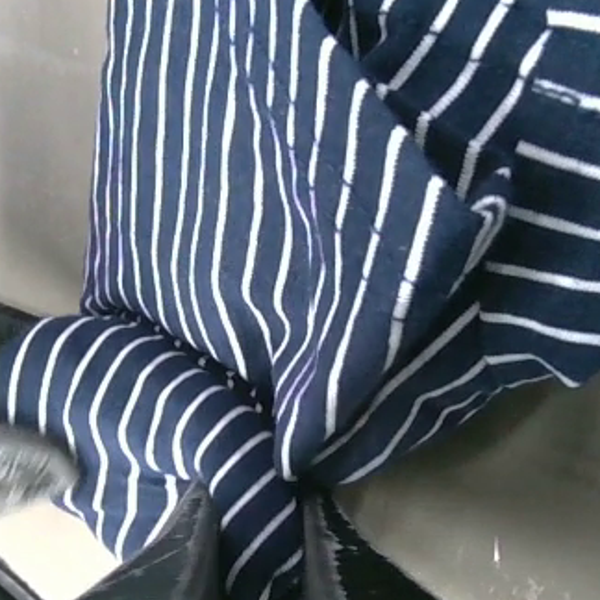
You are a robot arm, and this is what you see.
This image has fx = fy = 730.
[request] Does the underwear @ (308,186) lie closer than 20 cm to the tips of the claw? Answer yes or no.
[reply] Yes
